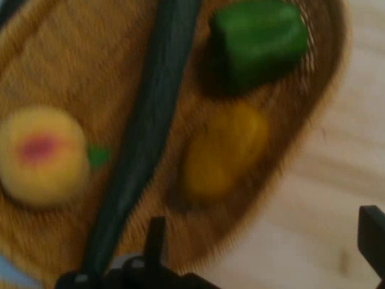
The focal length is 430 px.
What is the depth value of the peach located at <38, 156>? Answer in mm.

347

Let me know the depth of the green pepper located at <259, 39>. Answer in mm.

371

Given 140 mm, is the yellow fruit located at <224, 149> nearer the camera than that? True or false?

false

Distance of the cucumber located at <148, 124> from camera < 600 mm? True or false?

true

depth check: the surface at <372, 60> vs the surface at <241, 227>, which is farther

surface at <372, 60>

